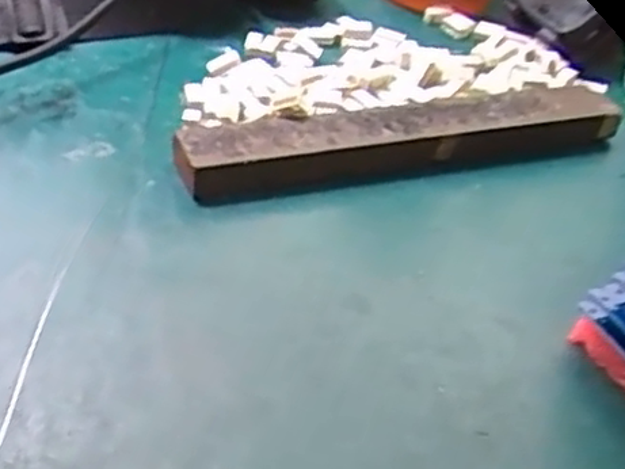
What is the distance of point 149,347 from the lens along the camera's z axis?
27.8cm

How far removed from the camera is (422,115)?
1.229ft

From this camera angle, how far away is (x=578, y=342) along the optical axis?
297mm

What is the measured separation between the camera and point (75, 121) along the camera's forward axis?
14.92 inches

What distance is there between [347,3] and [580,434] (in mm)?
295

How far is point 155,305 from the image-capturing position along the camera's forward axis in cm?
29.6

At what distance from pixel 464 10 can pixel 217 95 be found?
0.542 feet

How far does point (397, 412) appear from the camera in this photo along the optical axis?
0.875ft

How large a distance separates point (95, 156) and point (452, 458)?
0.633 ft

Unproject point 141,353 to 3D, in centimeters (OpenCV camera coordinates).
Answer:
(-5.4, 3.8, 27.7)

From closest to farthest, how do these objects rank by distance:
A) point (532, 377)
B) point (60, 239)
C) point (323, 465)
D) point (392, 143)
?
point (323, 465) < point (532, 377) < point (60, 239) < point (392, 143)

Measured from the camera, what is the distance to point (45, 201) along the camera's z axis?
33.6 cm

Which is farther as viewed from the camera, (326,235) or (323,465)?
(326,235)

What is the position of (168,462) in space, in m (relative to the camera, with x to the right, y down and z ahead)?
(-0.040, 0.064, 0.245)

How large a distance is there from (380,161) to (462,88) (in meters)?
0.07

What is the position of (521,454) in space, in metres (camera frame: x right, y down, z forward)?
(0.061, 0.065, 0.260)

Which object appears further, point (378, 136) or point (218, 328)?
point (378, 136)

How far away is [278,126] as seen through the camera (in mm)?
359

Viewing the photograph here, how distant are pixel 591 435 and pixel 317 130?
0.525ft

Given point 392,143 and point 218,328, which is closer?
point 218,328

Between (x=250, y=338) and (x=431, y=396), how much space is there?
0.06 meters

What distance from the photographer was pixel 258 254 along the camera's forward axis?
322 millimetres

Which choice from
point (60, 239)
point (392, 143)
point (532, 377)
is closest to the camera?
point (532, 377)
